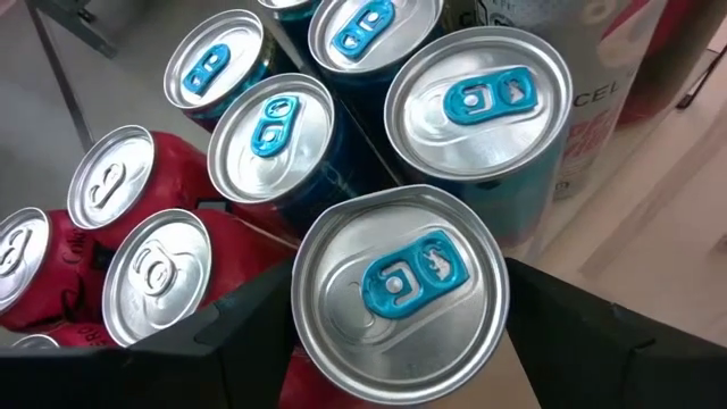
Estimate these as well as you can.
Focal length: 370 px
<question>Find the left/right offset of the red Coca-Cola can near [140, 176] relative to the tips of the gripper. [m] Roughly is fine. Tell me briefly.</question>
<answer>0.11 m to the left, more or less.</answer>
<question>What planar nudge makes the fingers point straight at the canned beverage near [228, 55], in m? Roughly is fine. Reply in plain English.</question>
<answer>Needs 0.07 m to the left and 0.06 m up to point at the canned beverage near [228, 55].</answer>
<question>How far in front of the tool tip does the red Coca-Cola can near [140, 176] sit along the tool axis, ignoring sideways offset, in m? Roughly is fine. Tell me briefly.</question>
<answer>Around 0.06 m to go.</answer>
<question>Forward distance along the gripper's axis, fingertips to the canned beverage near [228, 55], in m? Roughly is fine. Tell me briefly.</question>
<answer>0.07 m.</answer>
